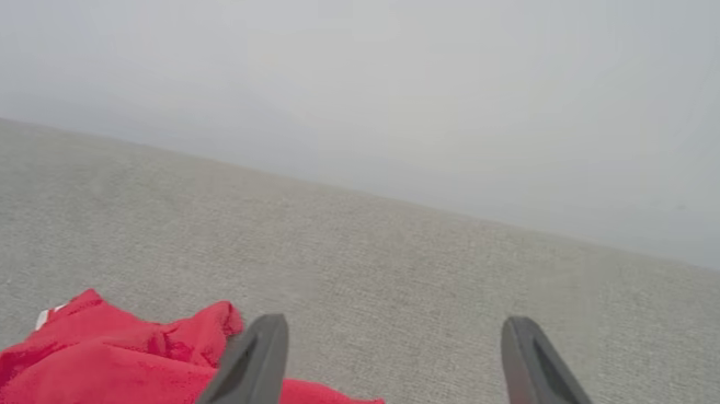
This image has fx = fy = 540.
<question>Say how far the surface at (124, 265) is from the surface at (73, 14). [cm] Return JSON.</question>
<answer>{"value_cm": 40.8}</answer>
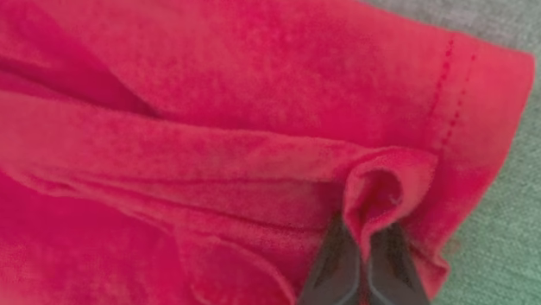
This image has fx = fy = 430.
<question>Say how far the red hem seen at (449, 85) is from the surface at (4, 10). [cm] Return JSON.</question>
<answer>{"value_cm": 9.2}</answer>
